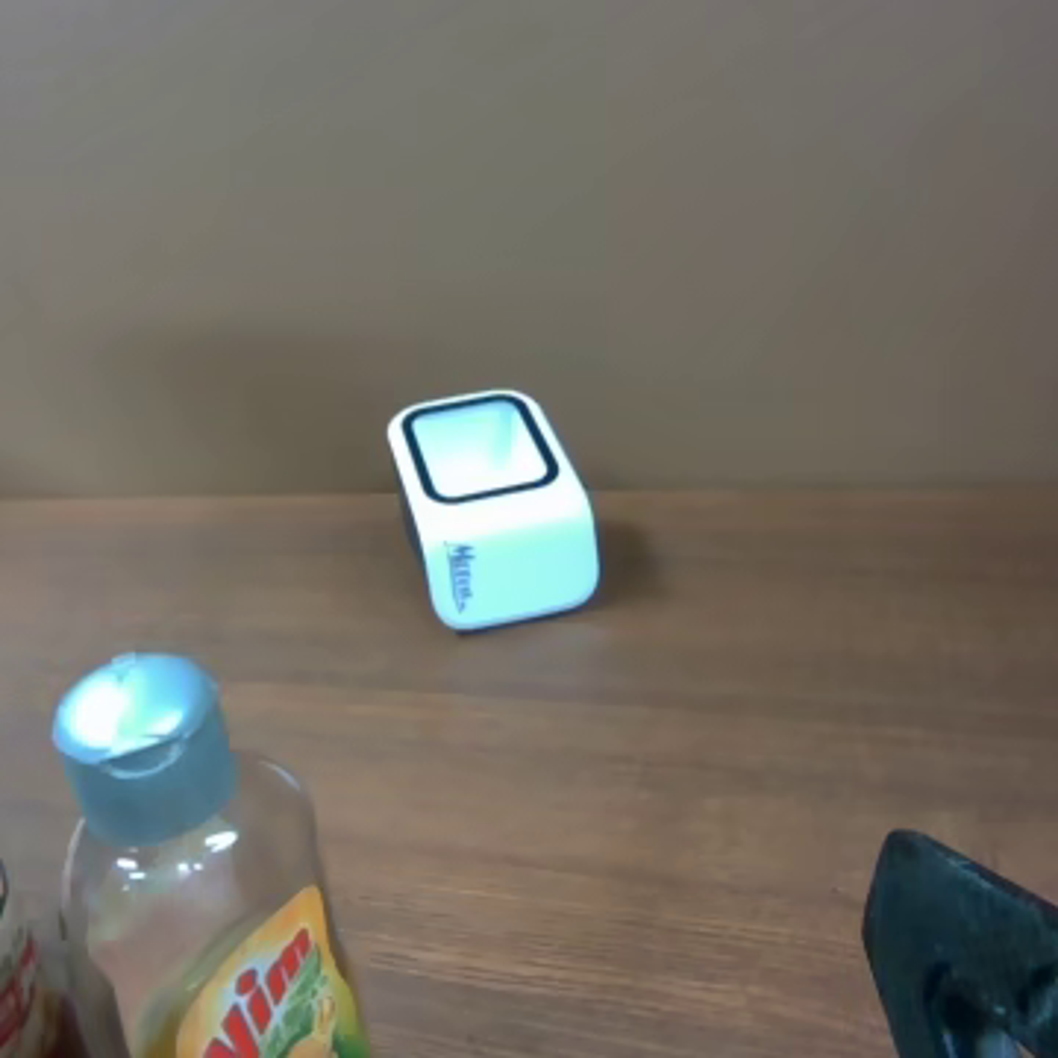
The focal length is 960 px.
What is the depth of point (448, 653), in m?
0.482
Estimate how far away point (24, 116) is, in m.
0.622
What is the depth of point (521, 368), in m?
0.613
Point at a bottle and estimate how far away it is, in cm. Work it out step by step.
Pixel: (213, 971)
Edge pixels: (61, 894), (315, 841)
Size in pixels = sqrt((315 - 61)**2 + (894 - 841)**2) = 259 px
Physical size ~ 5.2 cm
Depth = focal length * physical size / size in pixels = 960 * 5.2 / 259 = 19.3 cm
